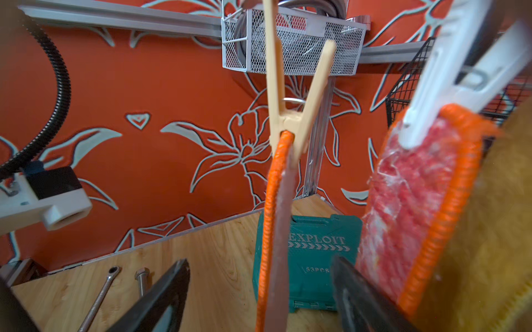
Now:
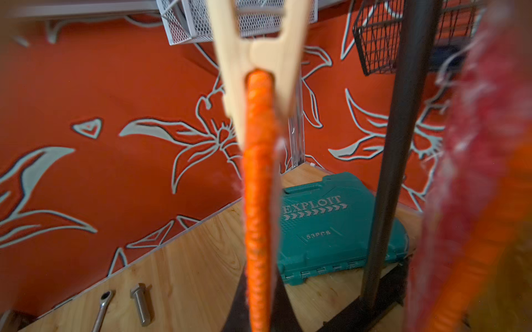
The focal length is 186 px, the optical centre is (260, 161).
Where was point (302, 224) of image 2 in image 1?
[304, 255]
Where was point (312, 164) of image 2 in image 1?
[323, 198]
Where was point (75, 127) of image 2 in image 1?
[128, 116]
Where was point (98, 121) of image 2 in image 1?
[147, 115]
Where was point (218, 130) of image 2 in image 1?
[243, 146]
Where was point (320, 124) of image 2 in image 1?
[338, 163]
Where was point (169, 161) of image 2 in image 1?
[194, 163]
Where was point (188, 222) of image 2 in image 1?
[195, 222]
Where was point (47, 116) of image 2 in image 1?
[110, 103]
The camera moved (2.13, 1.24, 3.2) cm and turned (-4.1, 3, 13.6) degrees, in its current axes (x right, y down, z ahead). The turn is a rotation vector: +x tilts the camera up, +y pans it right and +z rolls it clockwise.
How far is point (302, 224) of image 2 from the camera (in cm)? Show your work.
Match in image 1: (304, 255)
Lens distortion: small, but non-square pixels can throw off triangulation
Depth by eye ≈ 32.6 cm
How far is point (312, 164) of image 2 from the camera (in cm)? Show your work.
Match in image 1: (323, 198)
Lens distortion: small
Without the rotation = (323, 198) rotated by (4.1, -3, -13.6) degrees = (317, 170)
Disparity in y = 170 - 164 = 6 px, too small to triangulate
Depth by eye ≈ 60.2 cm
